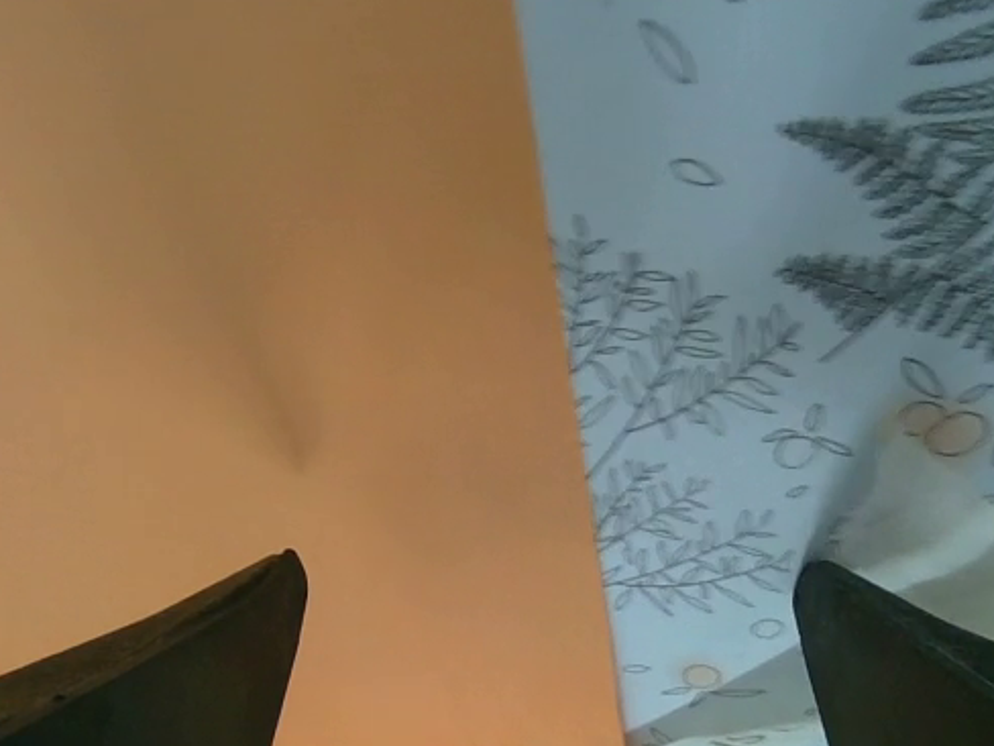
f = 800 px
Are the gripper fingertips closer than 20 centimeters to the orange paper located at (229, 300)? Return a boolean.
true
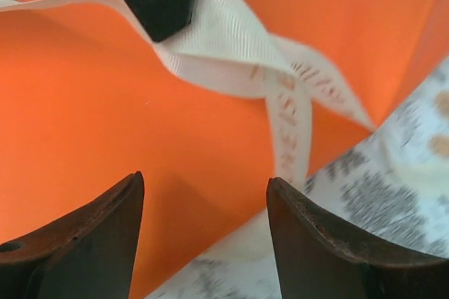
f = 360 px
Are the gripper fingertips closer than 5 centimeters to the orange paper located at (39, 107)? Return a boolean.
false
